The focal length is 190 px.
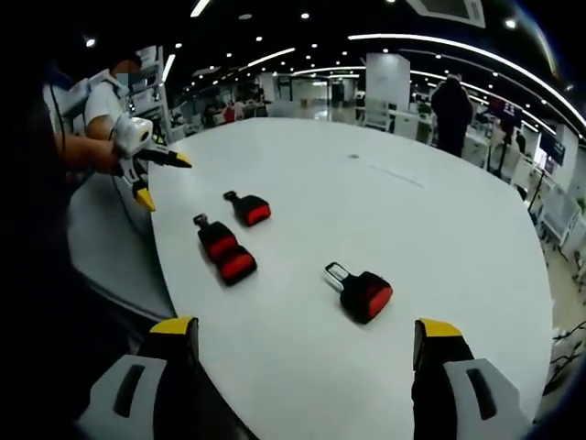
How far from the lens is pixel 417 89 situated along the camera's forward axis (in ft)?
9.491

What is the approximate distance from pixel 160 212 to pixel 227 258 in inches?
12.88

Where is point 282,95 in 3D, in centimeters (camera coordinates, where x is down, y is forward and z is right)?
(-372.9, 459.9, -47.5)

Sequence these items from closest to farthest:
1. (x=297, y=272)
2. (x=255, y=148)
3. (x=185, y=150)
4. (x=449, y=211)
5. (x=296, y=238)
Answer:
(x=297, y=272) < (x=296, y=238) < (x=449, y=211) < (x=255, y=148) < (x=185, y=150)

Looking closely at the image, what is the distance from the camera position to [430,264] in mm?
251

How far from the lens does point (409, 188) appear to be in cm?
43.6

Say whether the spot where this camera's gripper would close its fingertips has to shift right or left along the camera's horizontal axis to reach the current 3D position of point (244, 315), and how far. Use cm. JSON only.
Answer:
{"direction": "left", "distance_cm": 7.1}

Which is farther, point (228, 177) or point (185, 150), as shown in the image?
point (185, 150)

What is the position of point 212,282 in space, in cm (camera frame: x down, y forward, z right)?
(7.9, 25.0, -12.3)

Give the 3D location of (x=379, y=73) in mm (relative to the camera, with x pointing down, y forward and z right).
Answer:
(-3547, 3160, 1859)

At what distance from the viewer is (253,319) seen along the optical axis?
0.682 feet

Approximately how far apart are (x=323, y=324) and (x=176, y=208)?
43.4 cm

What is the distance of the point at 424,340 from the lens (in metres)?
0.071

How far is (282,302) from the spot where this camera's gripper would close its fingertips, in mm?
108

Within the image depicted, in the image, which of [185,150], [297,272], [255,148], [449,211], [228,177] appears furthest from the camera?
[185,150]

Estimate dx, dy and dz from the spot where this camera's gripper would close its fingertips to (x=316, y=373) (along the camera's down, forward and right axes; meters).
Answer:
(0.086, 0.030, 0.013)

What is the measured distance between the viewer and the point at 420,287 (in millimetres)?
222

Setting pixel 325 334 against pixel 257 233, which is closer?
pixel 325 334

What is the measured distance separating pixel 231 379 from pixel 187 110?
6196mm

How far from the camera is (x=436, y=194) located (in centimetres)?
41.4

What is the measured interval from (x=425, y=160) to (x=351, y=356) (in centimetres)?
74.5

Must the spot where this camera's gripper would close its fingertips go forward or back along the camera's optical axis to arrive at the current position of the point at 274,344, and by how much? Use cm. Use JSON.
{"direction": "forward", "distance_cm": 5.8}

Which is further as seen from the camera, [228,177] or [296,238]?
[228,177]

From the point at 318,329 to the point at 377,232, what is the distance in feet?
0.643

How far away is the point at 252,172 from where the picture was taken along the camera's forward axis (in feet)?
1.777

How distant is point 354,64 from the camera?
347.7cm

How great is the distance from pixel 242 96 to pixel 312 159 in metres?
5.595
